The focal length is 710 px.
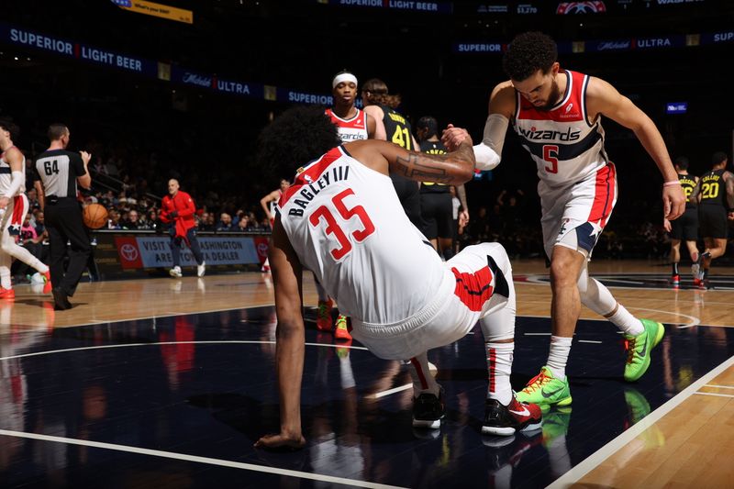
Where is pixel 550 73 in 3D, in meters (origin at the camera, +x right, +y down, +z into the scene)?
(0.87, -0.81, 3.38)

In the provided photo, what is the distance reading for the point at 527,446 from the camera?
2.72m

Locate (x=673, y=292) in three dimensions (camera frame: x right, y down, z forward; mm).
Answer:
(4304, 669, 10016)

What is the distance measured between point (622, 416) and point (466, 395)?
759 millimetres

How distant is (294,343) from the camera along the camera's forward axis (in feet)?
8.91

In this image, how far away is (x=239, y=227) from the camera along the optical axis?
18.0m

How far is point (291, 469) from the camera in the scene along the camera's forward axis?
244 centimetres

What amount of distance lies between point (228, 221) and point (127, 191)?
3.08m

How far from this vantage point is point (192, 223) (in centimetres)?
1368

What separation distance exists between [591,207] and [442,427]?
150 cm

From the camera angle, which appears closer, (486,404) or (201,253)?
(486,404)

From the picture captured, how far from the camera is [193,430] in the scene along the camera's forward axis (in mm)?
2934

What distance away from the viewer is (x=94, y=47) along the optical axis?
19.8 m

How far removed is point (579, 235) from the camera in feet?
12.1

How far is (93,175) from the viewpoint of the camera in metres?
19.5

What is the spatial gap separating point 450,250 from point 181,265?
7.97 meters

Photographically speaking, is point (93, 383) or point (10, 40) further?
point (10, 40)

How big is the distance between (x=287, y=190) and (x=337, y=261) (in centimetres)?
35

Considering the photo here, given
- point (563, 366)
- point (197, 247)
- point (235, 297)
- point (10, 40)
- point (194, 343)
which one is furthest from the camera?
point (10, 40)

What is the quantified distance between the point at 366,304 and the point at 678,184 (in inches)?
76.6

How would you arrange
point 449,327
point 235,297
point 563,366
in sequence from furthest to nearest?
point 235,297 > point 563,366 > point 449,327

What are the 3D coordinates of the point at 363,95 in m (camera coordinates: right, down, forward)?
(-0.03, -1.18, 5.68)

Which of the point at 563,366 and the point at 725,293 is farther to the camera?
the point at 725,293
